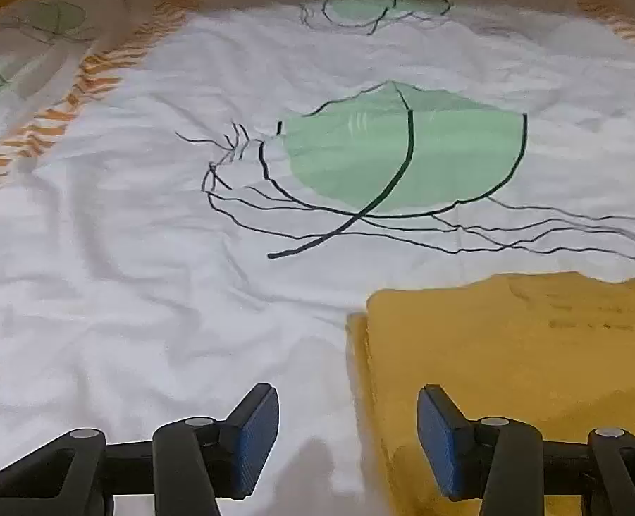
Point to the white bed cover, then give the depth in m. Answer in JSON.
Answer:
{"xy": [108, 302], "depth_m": 0.318}

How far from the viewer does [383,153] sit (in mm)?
455

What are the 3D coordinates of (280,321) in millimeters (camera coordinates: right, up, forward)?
(-21, -36, 299)

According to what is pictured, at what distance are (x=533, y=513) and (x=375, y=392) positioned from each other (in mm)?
178

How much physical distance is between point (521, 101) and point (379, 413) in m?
0.413

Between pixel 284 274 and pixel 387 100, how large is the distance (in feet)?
0.958

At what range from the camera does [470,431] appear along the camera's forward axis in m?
0.104

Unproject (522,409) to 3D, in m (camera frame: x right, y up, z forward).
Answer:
(0.088, -0.065, 0.208)

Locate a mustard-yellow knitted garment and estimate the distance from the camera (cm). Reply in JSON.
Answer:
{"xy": [589, 378], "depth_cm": 21.0}

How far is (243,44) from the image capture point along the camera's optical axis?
2.399 ft

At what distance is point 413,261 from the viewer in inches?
13.37

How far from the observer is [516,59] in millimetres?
603

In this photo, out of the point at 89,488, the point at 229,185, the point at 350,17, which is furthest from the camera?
the point at 350,17

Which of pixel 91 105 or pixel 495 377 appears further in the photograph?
pixel 91 105

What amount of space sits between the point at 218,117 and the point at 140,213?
0.193 metres

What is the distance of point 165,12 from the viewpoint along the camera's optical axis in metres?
0.936

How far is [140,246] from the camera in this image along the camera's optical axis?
362 mm

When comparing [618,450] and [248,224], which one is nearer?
[618,450]

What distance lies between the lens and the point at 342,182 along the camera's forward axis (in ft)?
1.390
